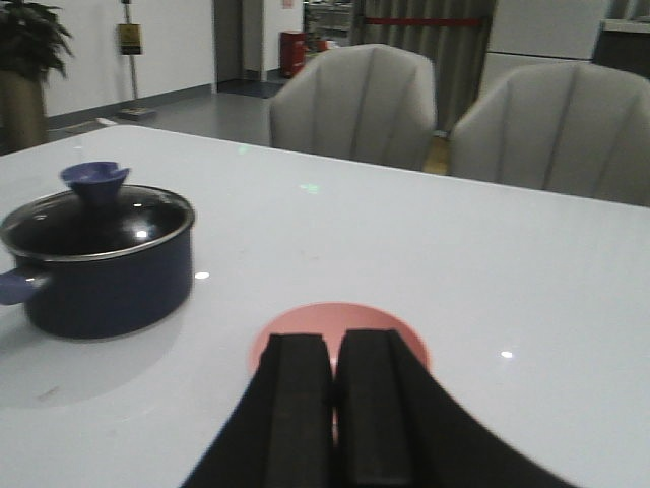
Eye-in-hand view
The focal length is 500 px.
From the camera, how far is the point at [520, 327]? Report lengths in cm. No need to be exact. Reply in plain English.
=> The camera is separated from the point at [520, 327] by 51 cm.
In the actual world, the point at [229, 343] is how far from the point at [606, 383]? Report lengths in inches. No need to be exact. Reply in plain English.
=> Taking depth into account, the point at [229, 343] and the point at [606, 383] are 13 in apart.
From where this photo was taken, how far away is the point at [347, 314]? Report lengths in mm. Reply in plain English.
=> Along the camera's viewing axis, the point at [347, 314] is 435 mm out.
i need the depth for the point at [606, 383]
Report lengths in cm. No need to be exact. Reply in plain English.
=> Along the camera's viewing axis, the point at [606, 383] is 44 cm out.
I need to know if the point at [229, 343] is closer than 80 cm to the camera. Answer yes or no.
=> yes
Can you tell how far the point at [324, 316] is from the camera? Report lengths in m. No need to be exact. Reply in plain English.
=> The z-distance from the camera to the point at [324, 316] is 0.43 m.
